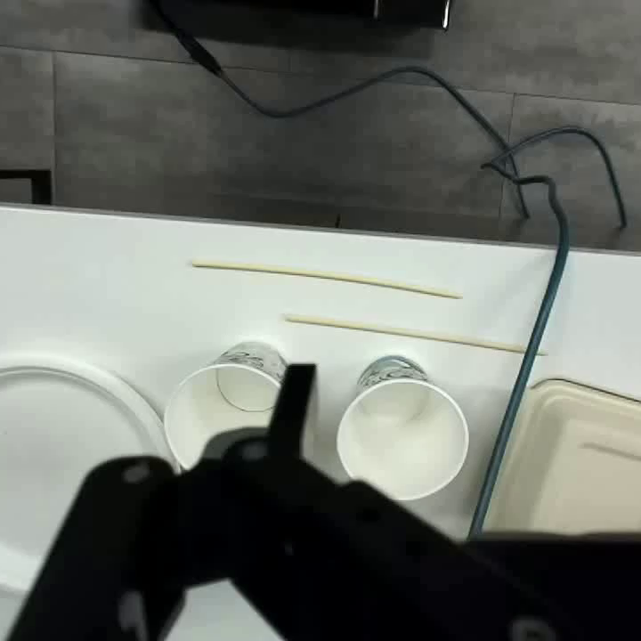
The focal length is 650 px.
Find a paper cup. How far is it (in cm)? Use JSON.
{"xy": [223, 401], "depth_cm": 55.0}
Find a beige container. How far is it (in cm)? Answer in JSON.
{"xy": [590, 477], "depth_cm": 49.3}
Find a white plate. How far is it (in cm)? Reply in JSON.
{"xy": [28, 417], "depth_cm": 54.7}
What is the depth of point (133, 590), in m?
0.083
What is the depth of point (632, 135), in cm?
130.7
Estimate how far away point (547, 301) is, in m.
0.508
